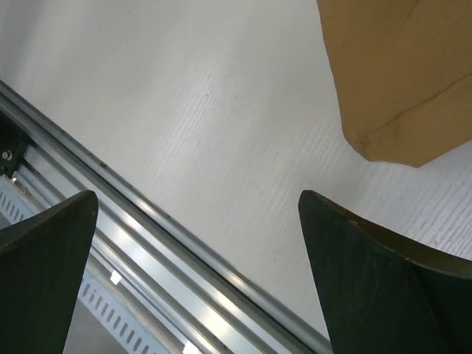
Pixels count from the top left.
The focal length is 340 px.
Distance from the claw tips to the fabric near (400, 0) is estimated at 0.194 m.
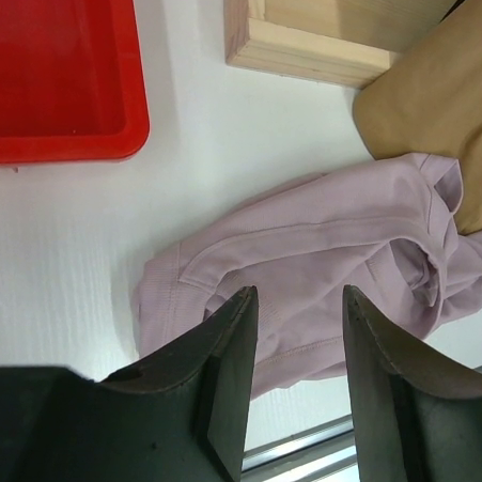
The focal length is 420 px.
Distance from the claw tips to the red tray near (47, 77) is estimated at 0.252 m.
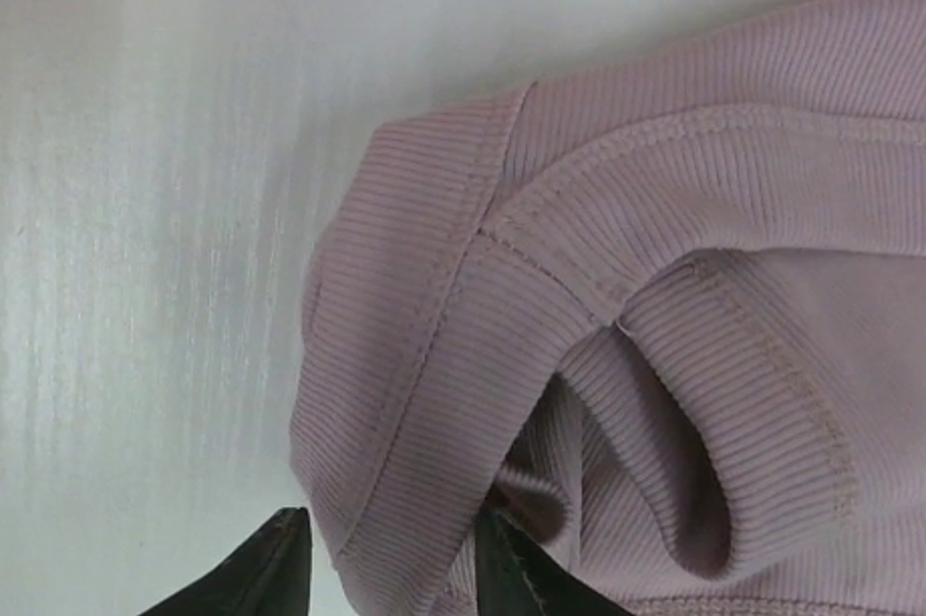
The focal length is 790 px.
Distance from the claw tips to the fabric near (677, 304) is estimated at 0.065 m.
